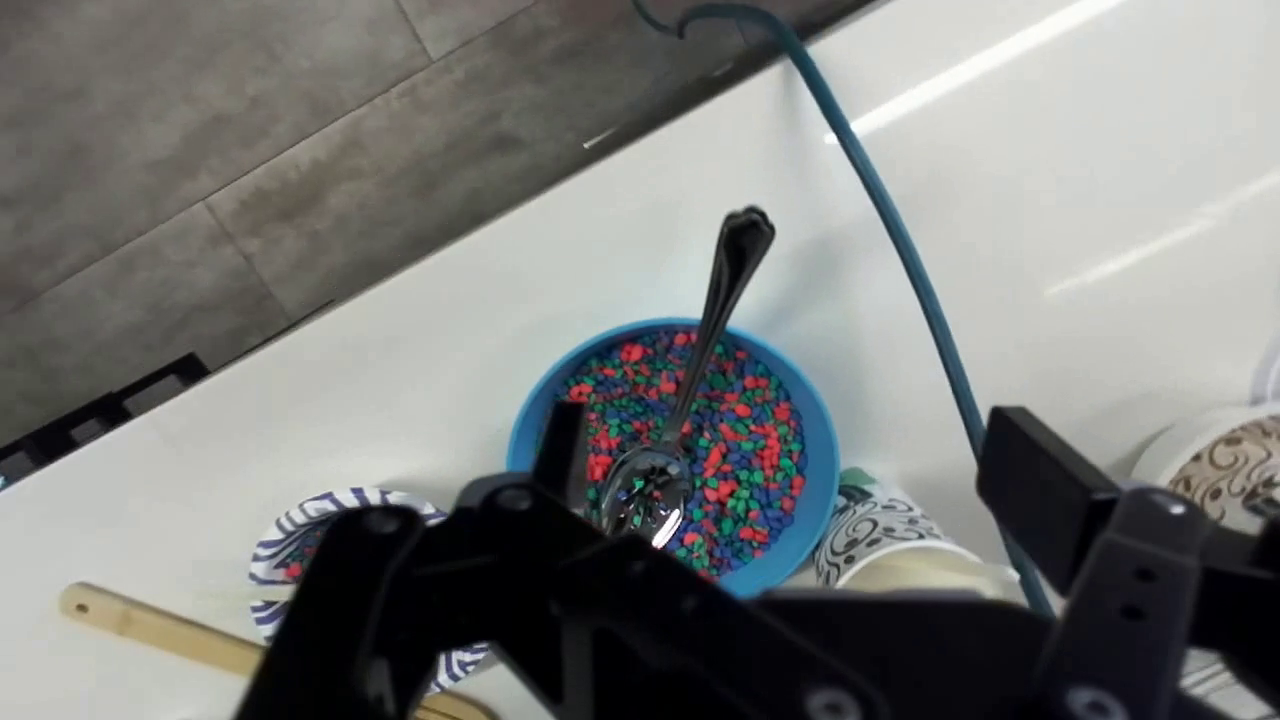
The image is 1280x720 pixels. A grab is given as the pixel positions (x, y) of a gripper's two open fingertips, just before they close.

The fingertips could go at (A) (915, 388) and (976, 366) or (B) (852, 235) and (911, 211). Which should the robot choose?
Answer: B

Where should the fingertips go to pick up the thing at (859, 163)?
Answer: [[854, 234], [909, 210]]

